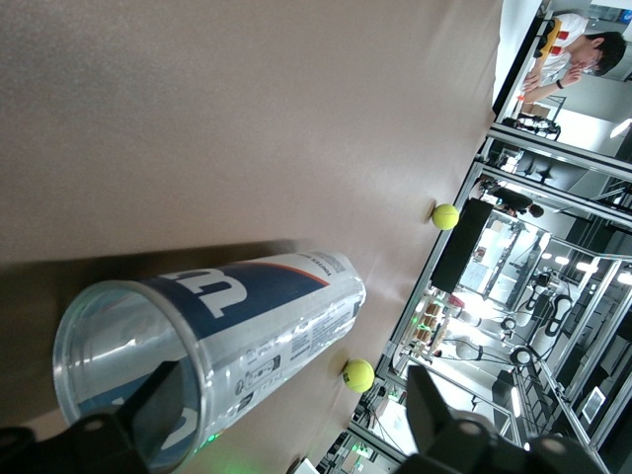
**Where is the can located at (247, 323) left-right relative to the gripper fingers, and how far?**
2.0 centimetres to the left

